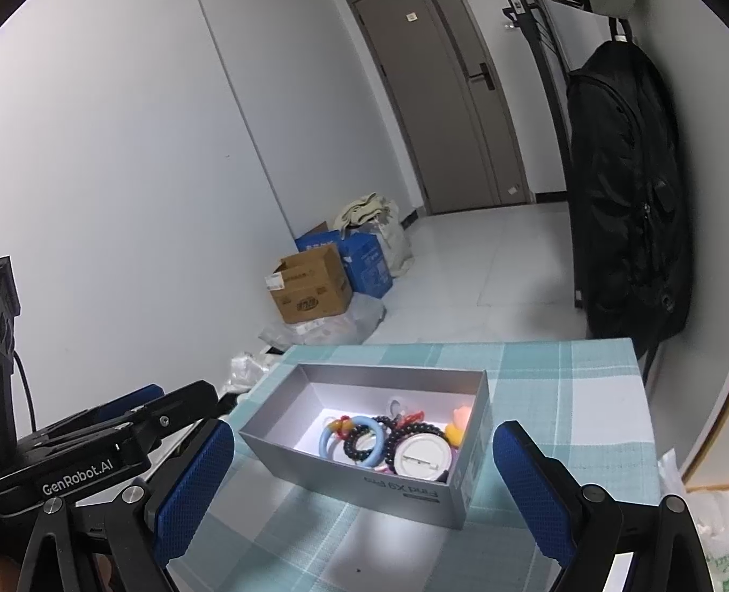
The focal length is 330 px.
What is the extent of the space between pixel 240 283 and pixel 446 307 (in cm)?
80.5

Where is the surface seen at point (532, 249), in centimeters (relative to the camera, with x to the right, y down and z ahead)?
(82.9, -24.9, 148.7)

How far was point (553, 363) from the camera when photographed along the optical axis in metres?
0.276

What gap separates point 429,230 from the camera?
2248mm

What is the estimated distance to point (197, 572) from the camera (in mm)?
174

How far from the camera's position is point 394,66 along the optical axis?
2059 millimetres

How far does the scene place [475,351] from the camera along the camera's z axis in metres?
0.338

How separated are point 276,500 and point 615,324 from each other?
1.571 ft

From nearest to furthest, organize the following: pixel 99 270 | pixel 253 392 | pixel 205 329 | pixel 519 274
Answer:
pixel 253 392, pixel 99 270, pixel 205 329, pixel 519 274

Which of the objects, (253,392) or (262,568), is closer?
(262,568)

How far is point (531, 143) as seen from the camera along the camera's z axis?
192.6cm

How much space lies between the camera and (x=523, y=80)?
5.597 ft

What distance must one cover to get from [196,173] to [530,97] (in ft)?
6.809

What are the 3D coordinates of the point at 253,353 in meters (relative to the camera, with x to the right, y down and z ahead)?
(-0.432, 0.216, 1.223)

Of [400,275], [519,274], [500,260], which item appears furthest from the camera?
[400,275]

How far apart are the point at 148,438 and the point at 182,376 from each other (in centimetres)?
102.9

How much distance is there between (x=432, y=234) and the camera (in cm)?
215.1

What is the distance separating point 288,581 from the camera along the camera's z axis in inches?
6.43

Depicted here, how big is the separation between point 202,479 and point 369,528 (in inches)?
6.82

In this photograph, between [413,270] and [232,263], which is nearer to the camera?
[232,263]

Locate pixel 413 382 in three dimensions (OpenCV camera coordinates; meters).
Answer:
(0.039, 0.069, 0.257)

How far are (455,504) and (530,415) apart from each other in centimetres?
11.8

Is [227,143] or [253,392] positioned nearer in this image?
[253,392]
